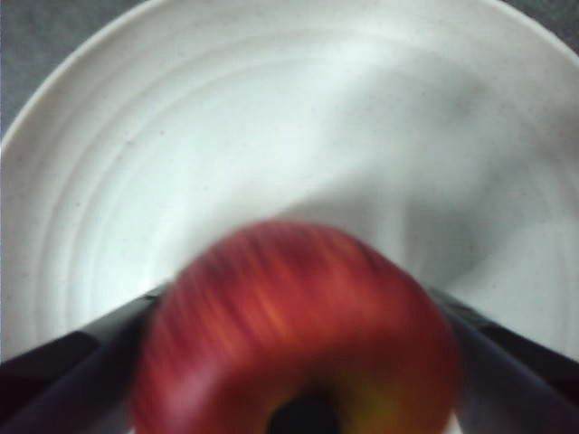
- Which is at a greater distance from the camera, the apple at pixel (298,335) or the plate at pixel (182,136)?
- The plate
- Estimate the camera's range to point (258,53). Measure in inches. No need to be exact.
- Roughly 5 inches
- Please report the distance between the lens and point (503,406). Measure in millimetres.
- Roughly 91 millimetres
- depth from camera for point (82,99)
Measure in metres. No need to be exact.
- Roughly 0.11 metres
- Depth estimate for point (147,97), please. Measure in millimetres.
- Roughly 114 millimetres
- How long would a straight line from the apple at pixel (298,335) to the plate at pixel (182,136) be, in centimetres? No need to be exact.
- Roughly 7 centimetres
